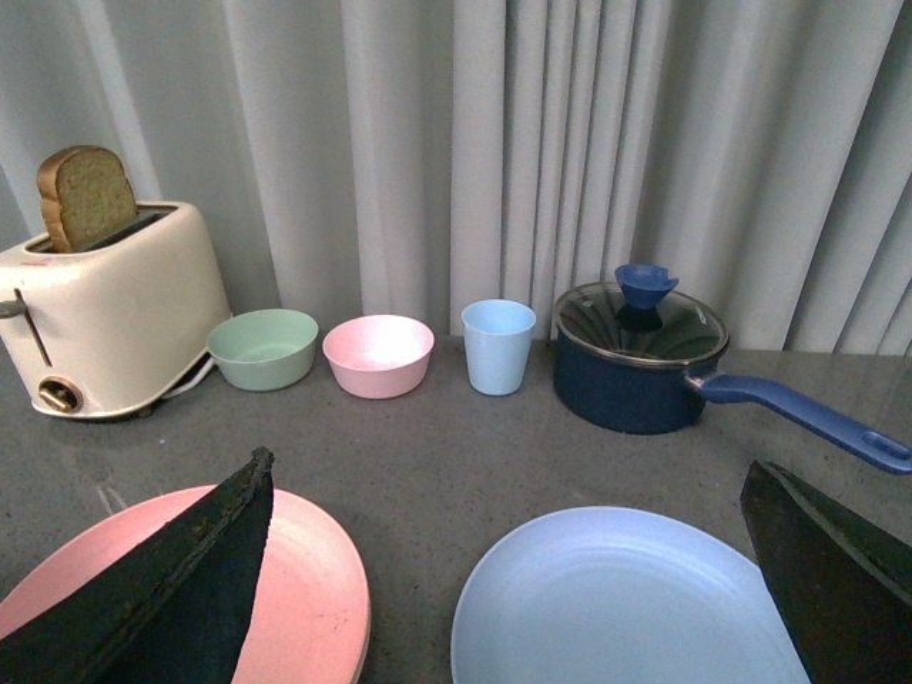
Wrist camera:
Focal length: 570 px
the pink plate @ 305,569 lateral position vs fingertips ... Left: 113mm
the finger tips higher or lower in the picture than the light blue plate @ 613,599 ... Higher
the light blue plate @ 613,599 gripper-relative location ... Right: 98mm / down: 271mm / forward: 172mm
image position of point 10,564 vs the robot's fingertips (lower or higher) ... Lower
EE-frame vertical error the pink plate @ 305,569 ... Down: 258mm
